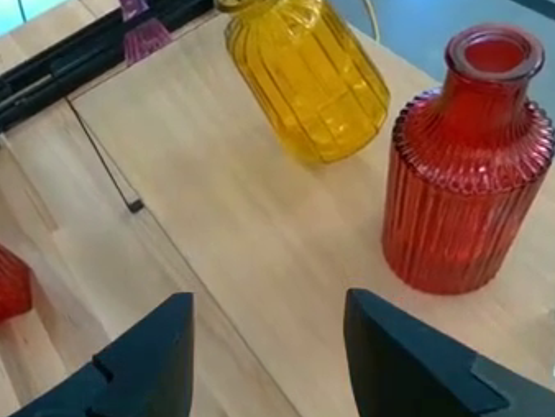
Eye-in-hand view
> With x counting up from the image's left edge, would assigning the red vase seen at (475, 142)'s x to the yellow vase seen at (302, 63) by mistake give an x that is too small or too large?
too large
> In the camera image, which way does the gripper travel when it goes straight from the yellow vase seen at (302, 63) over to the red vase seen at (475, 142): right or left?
right
